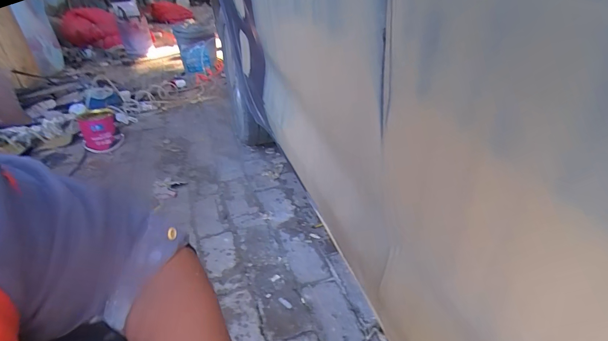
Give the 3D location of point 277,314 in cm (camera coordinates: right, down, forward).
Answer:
(-6.5, 34.9, 79.7)

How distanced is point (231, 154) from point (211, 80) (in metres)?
0.913

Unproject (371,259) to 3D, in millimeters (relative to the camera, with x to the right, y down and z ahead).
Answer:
(80, 105, 388)

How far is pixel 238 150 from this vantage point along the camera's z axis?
1.452m

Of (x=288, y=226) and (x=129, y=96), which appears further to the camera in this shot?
(x=129, y=96)

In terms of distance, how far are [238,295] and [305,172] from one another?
1.412ft

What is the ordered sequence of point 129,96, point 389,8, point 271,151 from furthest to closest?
1. point 129,96
2. point 271,151
3. point 389,8

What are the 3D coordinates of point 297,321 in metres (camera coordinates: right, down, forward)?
(-0.015, 0.355, 0.776)

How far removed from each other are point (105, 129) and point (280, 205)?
2.800 feet

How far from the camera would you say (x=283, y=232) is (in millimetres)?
1028

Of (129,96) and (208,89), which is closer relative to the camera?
(129,96)

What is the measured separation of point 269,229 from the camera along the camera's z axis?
41.03 inches

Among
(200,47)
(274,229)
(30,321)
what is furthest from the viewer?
(200,47)

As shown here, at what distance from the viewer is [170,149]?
4.773ft

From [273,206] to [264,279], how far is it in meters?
0.301

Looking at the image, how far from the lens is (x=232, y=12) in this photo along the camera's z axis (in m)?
0.871

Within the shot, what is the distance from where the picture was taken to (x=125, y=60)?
2471mm

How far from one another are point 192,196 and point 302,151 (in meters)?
0.729

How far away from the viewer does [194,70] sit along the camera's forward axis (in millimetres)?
2171

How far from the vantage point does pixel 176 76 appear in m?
2.163

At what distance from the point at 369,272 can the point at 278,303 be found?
0.498 metres

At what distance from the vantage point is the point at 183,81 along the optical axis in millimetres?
2055

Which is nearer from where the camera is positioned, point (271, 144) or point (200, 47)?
point (271, 144)
